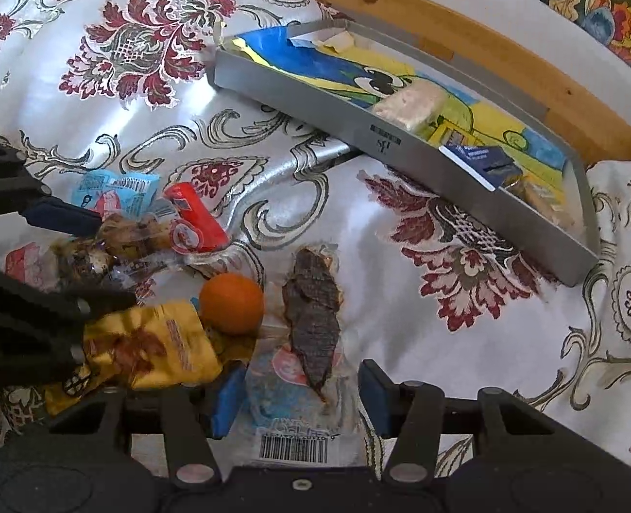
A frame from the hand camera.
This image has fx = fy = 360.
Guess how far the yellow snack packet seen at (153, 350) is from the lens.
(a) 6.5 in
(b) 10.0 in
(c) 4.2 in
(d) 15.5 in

a

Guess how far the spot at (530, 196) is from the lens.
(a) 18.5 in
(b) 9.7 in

b

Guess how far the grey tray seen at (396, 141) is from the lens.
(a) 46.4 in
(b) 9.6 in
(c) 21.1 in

b

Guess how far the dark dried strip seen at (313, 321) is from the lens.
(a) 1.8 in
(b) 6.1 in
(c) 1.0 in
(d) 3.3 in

b

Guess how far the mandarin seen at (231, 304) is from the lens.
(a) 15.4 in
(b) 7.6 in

b

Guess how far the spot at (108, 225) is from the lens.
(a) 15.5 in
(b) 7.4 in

b

